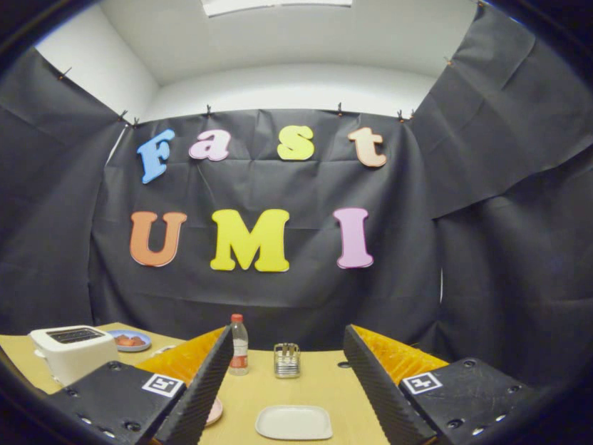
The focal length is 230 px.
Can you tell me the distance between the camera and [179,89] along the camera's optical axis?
5.273 ft

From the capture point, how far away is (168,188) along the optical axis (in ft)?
3.48

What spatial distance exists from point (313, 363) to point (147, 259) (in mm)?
908

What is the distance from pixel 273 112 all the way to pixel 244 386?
147.6 centimetres

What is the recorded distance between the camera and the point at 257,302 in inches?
36.70

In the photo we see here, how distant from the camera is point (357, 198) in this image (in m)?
1.07

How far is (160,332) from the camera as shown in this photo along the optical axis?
82.7 centimetres

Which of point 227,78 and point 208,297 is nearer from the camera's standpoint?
point 208,297

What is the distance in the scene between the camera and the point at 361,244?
1.01 meters

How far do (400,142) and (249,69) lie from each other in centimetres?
162.2

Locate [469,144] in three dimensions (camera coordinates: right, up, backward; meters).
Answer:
(0.745, 0.390, -0.719)

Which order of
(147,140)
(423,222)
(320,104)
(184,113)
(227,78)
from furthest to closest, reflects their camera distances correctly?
1. (227,78)
2. (320,104)
3. (184,113)
4. (147,140)
5. (423,222)

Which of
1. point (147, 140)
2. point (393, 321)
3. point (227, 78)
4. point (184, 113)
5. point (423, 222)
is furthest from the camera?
point (227, 78)

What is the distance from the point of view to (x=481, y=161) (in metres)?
0.66

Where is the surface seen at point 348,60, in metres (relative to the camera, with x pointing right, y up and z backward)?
(0.510, 1.806, -1.635)

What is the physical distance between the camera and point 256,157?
113.0 cm

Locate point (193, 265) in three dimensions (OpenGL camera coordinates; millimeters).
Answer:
(-474, -226, -966)

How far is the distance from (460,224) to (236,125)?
1.30 metres

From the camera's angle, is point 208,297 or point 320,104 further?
point 320,104

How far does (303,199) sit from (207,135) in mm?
705

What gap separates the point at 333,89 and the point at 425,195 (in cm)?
123.2

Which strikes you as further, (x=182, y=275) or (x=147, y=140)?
(x=147, y=140)

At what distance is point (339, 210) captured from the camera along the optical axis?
106.0cm
